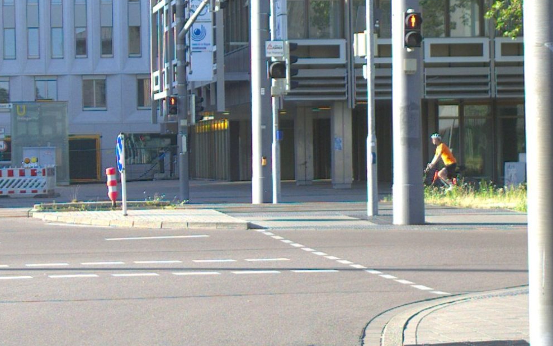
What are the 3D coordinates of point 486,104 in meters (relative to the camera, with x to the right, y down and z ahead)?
(7.71, -2.49, 71.14)

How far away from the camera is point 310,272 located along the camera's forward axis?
21.3 meters

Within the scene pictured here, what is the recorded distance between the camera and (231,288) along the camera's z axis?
63.2ft

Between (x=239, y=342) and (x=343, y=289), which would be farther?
(x=343, y=289)

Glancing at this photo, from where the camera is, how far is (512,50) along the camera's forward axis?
66823 millimetres

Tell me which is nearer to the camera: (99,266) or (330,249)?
(99,266)

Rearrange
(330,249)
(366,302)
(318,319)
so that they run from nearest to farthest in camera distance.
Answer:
(318,319), (366,302), (330,249)

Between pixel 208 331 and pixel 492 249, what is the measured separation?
1038 centimetres

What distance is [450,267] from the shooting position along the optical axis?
22078 millimetres

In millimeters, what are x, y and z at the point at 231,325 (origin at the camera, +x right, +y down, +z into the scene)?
(-358, 1211, 15311)

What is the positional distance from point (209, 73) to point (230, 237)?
1585 inches

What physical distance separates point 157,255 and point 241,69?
43237mm

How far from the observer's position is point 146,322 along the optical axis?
610 inches

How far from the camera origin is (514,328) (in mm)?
15009

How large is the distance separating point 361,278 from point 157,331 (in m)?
6.19

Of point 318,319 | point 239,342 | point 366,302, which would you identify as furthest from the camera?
point 366,302

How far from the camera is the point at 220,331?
14881 millimetres

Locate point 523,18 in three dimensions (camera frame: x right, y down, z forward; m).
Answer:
(8.03, -4.98, 62.83)

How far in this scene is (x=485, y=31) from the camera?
68.1 meters

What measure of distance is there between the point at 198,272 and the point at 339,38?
4517cm

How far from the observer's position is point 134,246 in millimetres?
25510

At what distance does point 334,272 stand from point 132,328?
6.38 meters
